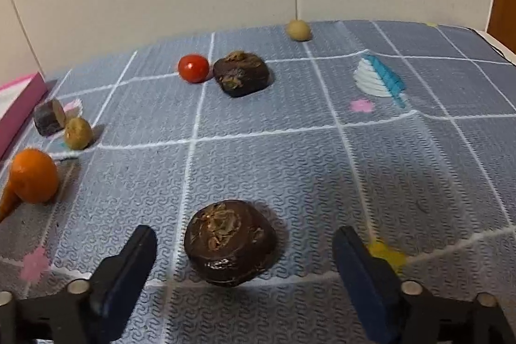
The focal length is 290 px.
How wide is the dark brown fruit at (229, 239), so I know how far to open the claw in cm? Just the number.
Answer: 3.9
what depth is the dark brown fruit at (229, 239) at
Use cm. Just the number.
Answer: 12.0
